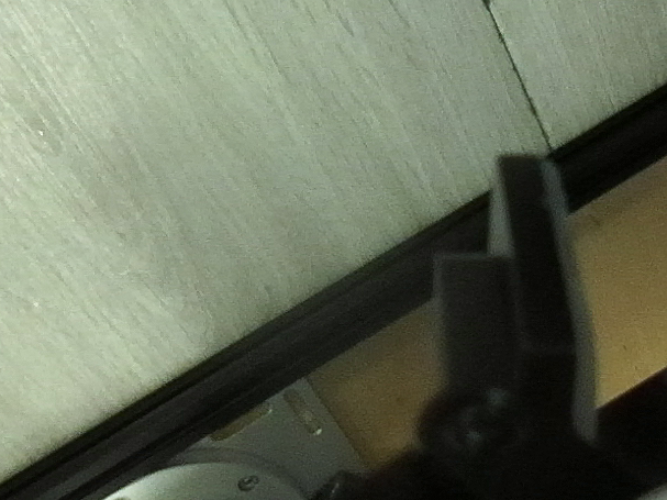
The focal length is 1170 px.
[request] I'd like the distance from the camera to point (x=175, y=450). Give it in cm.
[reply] Approximately 52.9 centimetres.
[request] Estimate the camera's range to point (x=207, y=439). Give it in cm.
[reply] Its depth is about 53.3 centimetres.
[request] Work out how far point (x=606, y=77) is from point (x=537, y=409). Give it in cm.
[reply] Somewhere around 40.5 centimetres.
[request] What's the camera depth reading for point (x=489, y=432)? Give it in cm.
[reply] 10.7 centimetres from the camera.
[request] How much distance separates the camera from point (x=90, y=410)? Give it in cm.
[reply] I'd say 50.6 centimetres.
